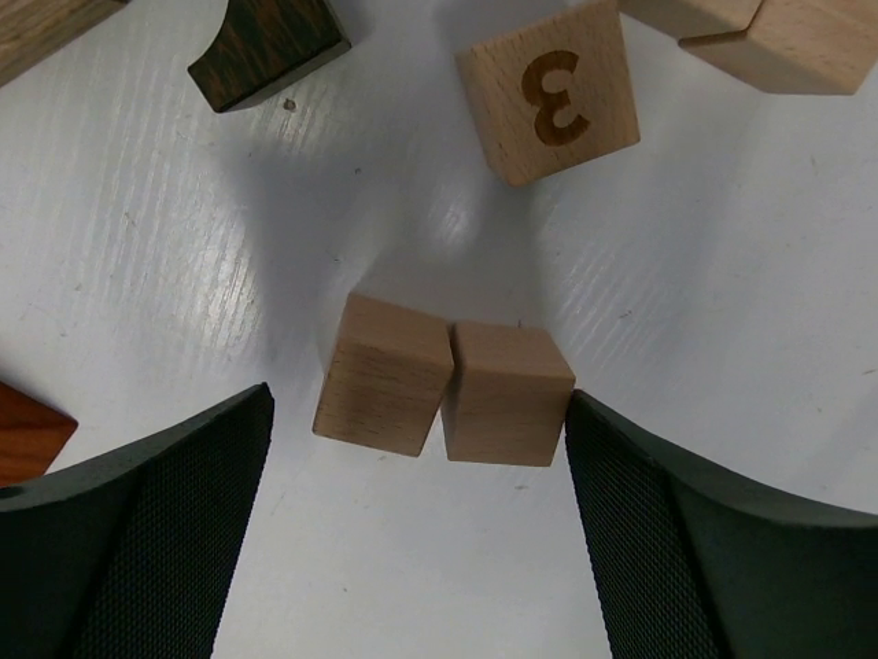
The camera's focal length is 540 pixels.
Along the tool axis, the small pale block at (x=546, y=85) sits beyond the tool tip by 1.0 in.
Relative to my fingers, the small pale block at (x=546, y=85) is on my right.
